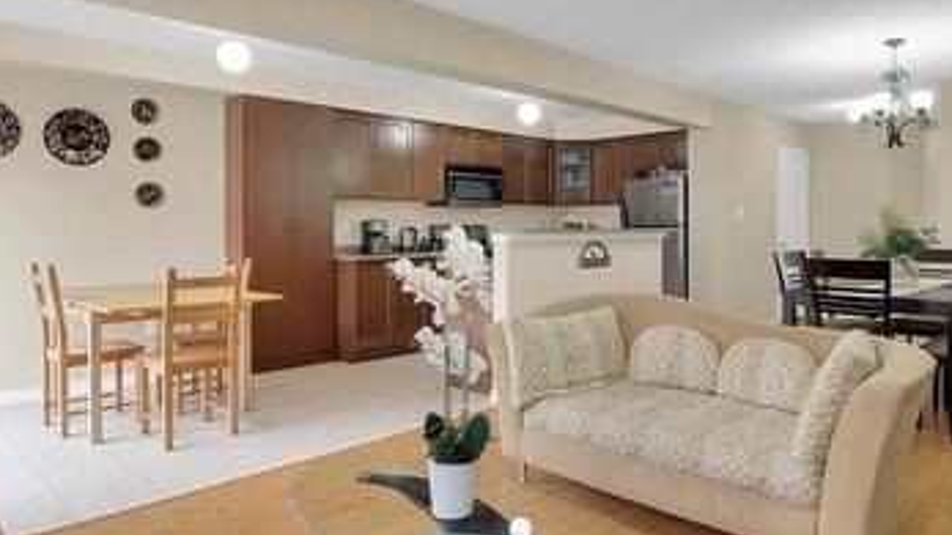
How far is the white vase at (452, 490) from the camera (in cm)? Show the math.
Opposite edges: (451, 463), (451, 521)
Actual size ≈ 15.7 cm
Apparent size = 521 − 463 = 58 px
Focal length ≈ 680 px
Distance from the camera = focal length × actual size / apparent size = 680 × 15.7 / 58 = 184.1 cm
